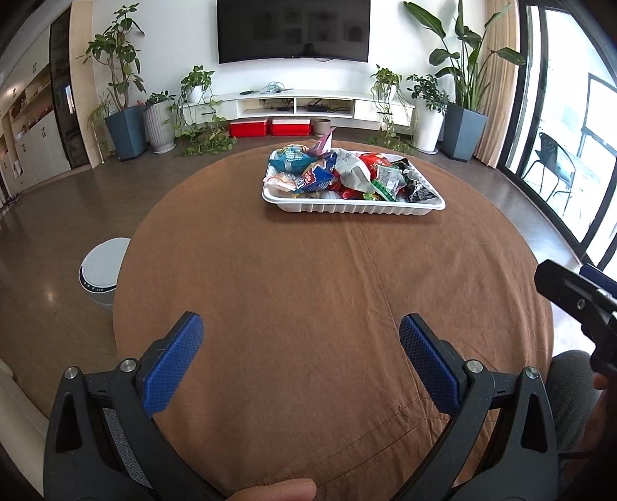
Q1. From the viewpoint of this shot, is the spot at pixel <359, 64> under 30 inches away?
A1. no

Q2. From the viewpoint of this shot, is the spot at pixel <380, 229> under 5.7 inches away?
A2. no

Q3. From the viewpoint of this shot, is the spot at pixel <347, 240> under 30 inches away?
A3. yes

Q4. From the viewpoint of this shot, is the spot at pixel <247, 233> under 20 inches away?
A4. yes

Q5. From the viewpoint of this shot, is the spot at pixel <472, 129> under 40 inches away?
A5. no

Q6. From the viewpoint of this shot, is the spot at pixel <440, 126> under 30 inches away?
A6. no

